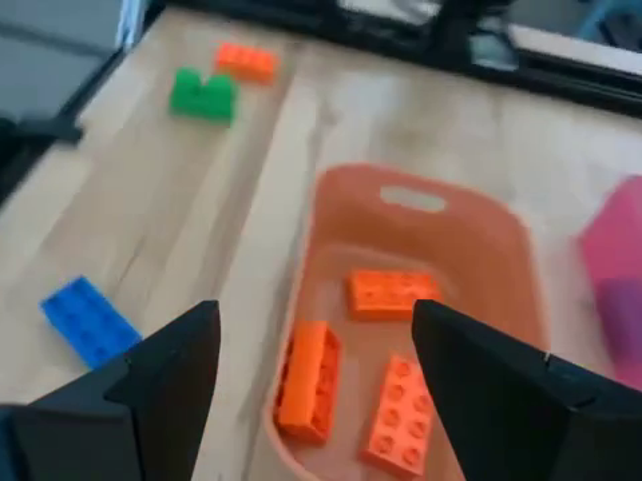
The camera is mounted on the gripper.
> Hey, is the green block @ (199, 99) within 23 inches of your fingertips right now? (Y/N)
Y.
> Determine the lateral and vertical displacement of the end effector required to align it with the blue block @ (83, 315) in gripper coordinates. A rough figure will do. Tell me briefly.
Move 5 inches to the left and 3 inches down.
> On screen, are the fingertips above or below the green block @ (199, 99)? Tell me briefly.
The fingertips appear below the green block @ (199, 99) in the shot.
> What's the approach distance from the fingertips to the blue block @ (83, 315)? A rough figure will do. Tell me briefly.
That'd be 5 inches.
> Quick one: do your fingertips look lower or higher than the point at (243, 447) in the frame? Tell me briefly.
In the frame, the fingertips appear higher than the point at (243, 447).
